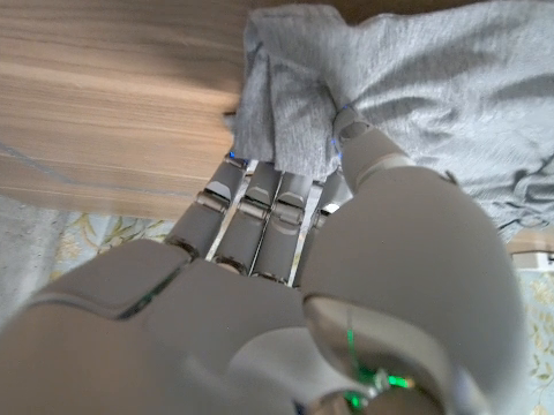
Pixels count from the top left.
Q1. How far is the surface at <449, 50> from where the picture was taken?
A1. 12.1 centimeters.

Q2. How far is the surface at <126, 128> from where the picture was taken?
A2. 25.4 centimeters.

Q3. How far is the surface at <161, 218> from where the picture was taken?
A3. 65.7 centimeters.

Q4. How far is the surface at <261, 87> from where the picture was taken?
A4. 12.7 centimeters.

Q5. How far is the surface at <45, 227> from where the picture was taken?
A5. 66.3 centimeters.

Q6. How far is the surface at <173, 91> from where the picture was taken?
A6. 19.7 centimeters.

